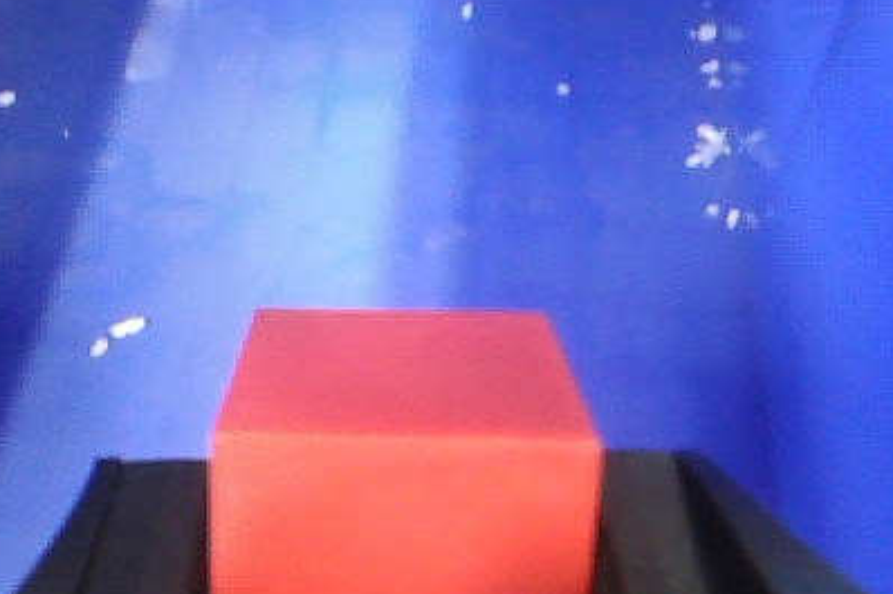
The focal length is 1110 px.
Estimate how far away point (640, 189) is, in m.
0.40
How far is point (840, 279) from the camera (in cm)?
30.8
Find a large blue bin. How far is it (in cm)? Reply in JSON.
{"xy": [93, 45], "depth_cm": 44.7}
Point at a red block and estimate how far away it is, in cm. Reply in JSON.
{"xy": [407, 460], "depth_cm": 9.9}
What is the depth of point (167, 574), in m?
0.09
